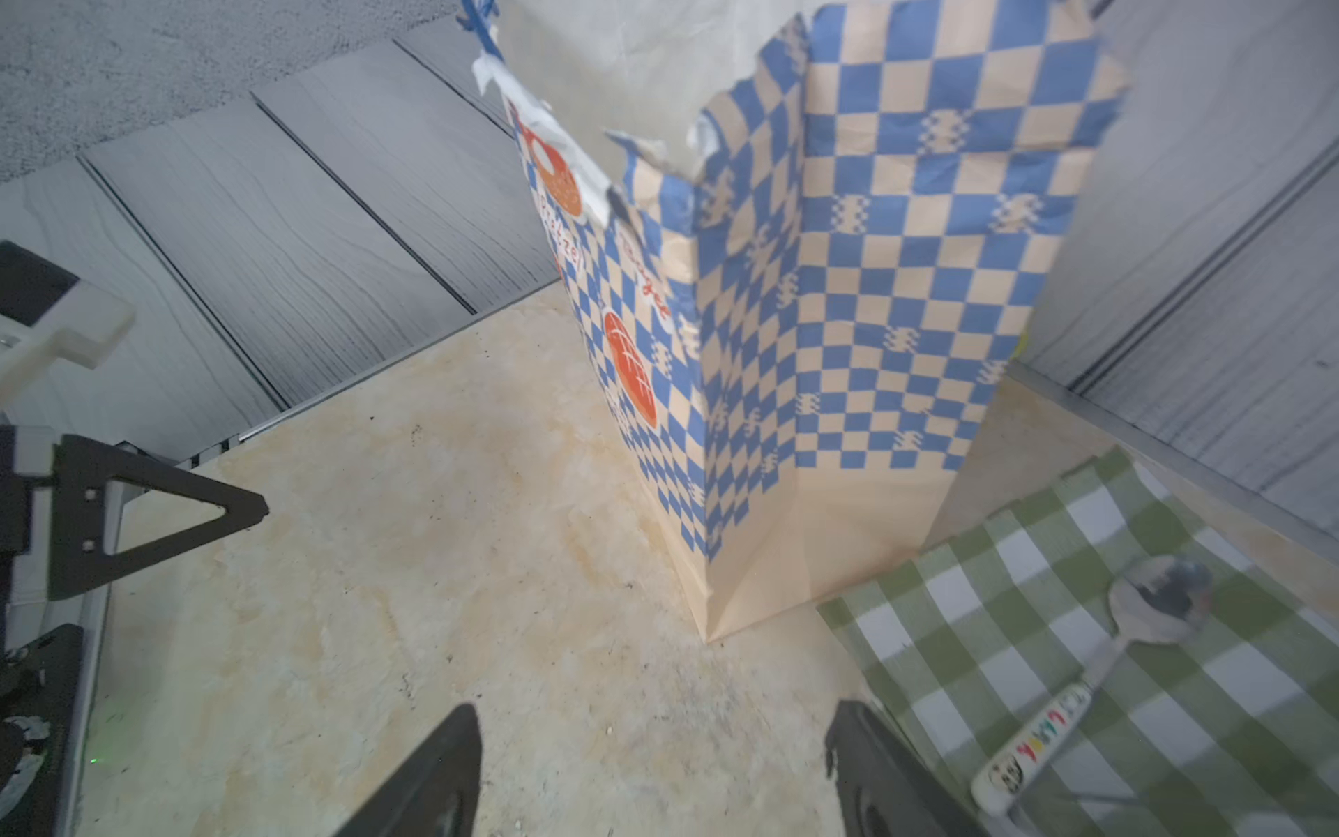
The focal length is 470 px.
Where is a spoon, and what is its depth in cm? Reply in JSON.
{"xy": [1160, 597], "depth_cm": 24.6}
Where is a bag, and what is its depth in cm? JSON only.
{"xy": [806, 251], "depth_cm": 15.5}
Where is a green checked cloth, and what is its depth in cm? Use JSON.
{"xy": [1201, 748], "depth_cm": 21.8}
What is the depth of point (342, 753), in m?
0.287
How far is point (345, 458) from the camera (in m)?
0.425
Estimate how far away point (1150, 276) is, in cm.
28.9
